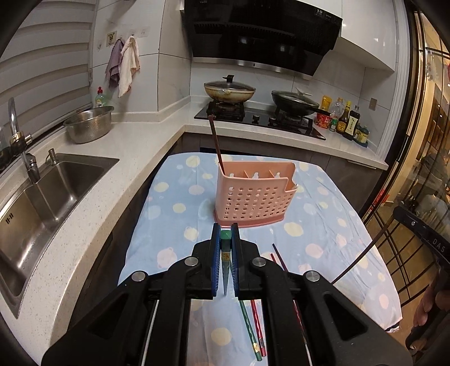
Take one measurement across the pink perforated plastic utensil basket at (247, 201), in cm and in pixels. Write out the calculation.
True size ≈ 15.8 cm
Edge pixels: (255, 161), (255, 226)
Apparent size = 226 − 161 = 65 px
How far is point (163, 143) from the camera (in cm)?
59.9
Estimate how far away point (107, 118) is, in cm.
61.5
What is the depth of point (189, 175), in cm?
55.1
